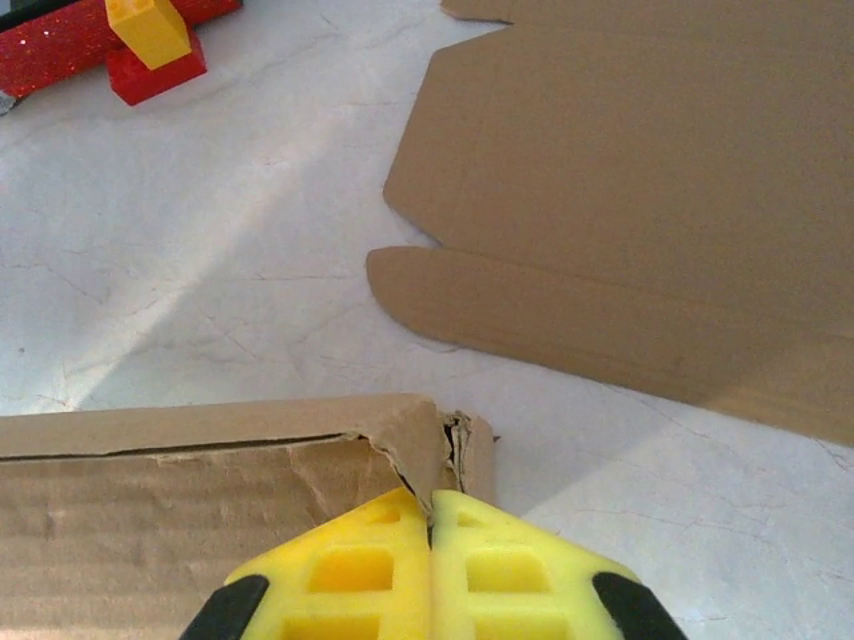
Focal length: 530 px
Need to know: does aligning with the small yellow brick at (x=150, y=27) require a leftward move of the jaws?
yes
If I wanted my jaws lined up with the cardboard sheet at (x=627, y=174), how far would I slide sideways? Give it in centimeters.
11.2 centimeters right
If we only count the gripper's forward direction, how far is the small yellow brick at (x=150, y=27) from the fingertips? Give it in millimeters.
312 millimeters
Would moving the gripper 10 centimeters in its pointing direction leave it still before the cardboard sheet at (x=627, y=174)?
yes
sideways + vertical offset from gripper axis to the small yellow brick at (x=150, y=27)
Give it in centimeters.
17.6 centimeters left and 9.5 centimeters up
